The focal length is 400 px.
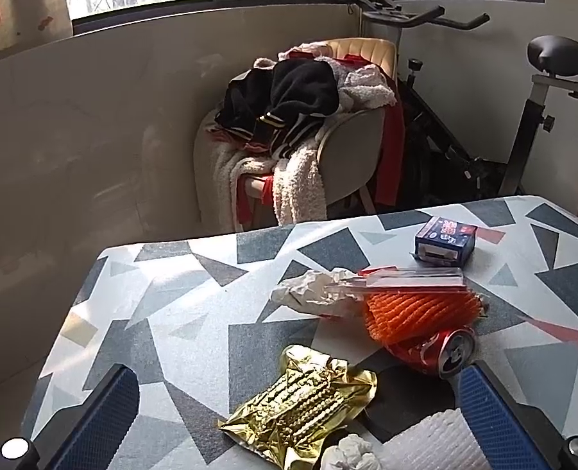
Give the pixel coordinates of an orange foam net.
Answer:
(419, 309)

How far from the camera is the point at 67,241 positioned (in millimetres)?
1177

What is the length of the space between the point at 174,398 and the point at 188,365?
0.052 m

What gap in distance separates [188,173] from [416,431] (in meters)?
1.251

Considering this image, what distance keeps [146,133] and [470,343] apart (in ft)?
3.906

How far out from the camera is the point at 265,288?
576mm

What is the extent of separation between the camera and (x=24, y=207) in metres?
1.040

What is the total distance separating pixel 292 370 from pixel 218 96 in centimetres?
118.8

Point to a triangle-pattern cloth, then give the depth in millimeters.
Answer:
(183,312), 541 millimeters

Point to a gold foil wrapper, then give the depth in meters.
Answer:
(301, 413), 0.339 meters

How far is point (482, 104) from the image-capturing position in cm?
137.2

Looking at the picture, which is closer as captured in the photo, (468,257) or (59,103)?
(468,257)

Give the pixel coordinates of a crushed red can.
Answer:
(433,350)

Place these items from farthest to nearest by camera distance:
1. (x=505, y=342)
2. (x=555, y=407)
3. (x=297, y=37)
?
(x=297, y=37)
(x=505, y=342)
(x=555, y=407)

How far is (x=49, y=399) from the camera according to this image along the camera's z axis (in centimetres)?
40.1

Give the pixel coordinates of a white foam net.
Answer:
(433, 456)

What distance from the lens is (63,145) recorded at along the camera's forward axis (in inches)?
42.05

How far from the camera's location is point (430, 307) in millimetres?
365

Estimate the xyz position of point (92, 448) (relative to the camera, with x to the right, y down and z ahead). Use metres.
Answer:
(-0.050, 0.054, 0.081)

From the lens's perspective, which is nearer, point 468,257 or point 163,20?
point 468,257

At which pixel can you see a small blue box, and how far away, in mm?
(445, 241), 557 mm

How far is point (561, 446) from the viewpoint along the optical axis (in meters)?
0.067

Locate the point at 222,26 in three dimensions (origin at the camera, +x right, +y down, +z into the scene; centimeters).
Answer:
(-24.0, -75.8, 127.8)
